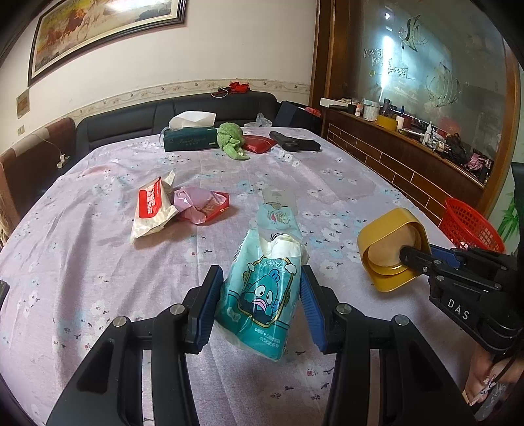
Relative to the teal tissue pack, the red pouch in camera depth is farther.
If the robot picked up the black toy gun, it would carry it to the green tissue box seen at (190, 139) by moving it to the left in the frame.
the green cloth seen at (231, 139) is the destination; in depth from the camera, the teal tissue pack goes farther
The black toy gun, as compared with the red-and-white wrapper, is found further to the right in the image.
With the black toy gun as reference, camera depth of the red-and-white wrapper: closer.
Left/right direction to push the red-and-white wrapper to the red pouch: right.
For the green tissue box seen at (190, 139) to end up where the teal tissue pack seen at (262, 288) is, the camera-frame move is 18.1 centimeters right, 23.7 centimeters down and 36.4 centimeters back.
